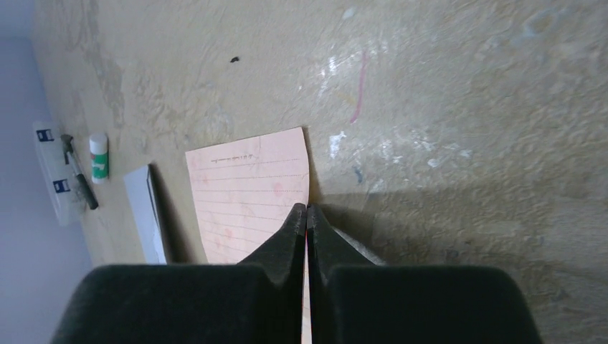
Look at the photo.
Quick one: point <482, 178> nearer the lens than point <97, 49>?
yep

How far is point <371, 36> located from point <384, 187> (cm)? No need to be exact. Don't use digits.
six centimetres

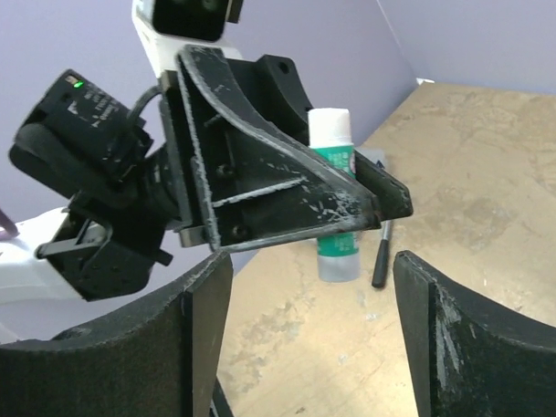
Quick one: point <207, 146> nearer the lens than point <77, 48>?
yep

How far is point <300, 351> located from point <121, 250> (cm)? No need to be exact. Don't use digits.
thirty-eight centimetres

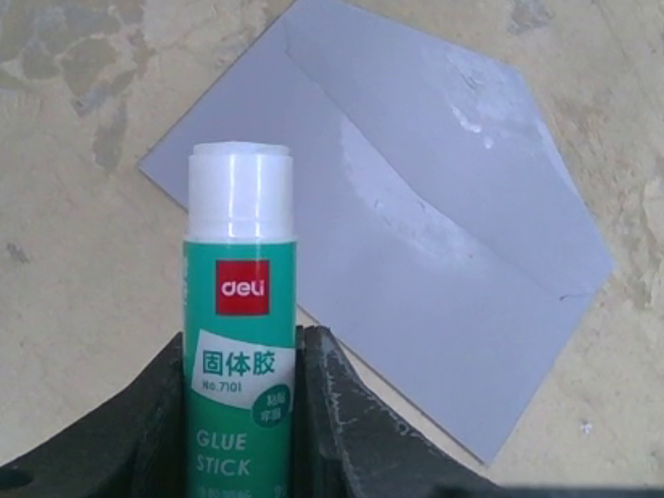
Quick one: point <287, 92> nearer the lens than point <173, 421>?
nope

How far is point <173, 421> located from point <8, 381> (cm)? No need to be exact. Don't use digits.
twenty-one centimetres

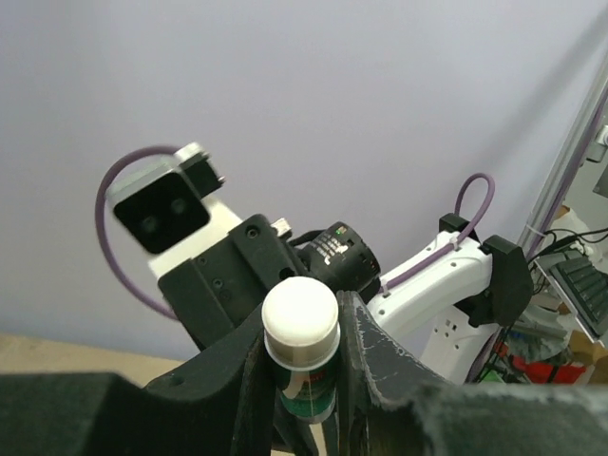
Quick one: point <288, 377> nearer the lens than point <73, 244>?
yep

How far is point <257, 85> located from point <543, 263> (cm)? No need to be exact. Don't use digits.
sixty-two centimetres

